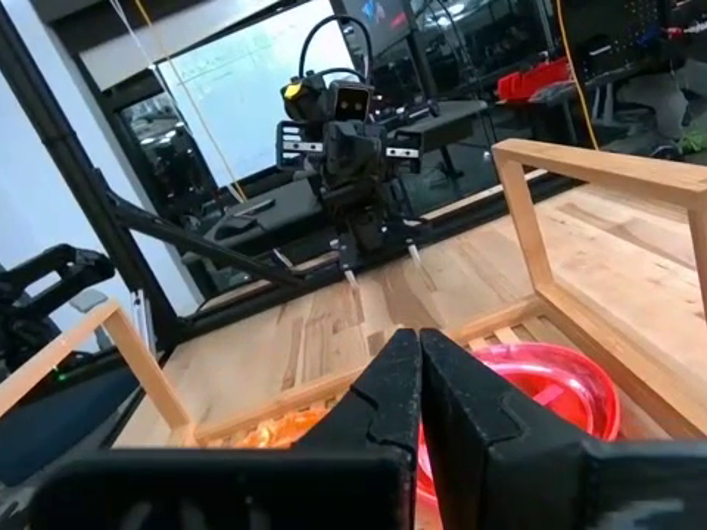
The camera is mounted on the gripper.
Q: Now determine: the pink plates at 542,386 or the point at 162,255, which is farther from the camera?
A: point at 162,255
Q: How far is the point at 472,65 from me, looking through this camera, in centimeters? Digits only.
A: 342.0
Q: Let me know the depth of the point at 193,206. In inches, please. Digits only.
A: 145.9
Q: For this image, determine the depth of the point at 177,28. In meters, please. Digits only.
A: 3.493
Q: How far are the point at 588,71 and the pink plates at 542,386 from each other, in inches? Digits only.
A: 92.5
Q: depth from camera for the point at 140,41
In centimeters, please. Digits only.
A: 351.1
